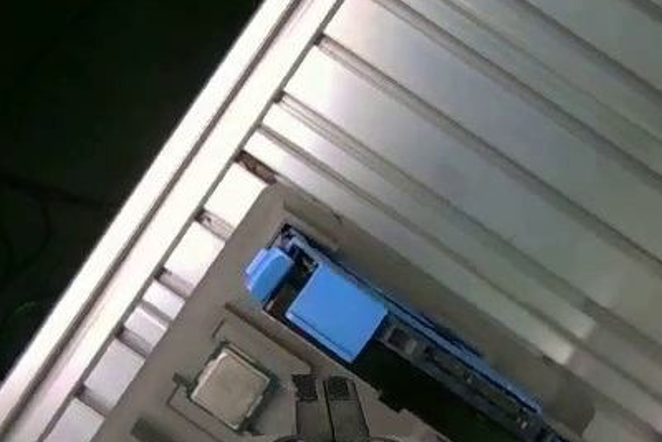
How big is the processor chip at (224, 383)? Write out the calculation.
Actual size ≈ 3.4 cm
Edges: (204, 369), (257, 406)
Apparent size = sqrt((257 - 204)^2 + (406 - 369)^2) = 65 px
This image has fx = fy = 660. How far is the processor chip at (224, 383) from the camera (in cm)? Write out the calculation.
Distance = focal length * actual size / apparent size = 660 * 3.4 / 65 = 34.5 cm
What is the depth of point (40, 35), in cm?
120.1
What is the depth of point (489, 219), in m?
0.36
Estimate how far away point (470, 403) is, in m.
0.21
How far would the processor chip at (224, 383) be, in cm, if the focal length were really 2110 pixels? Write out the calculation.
Distance = focal length * actual size / apparent size = 2110 * 3.4 / 65 = 110.4 cm
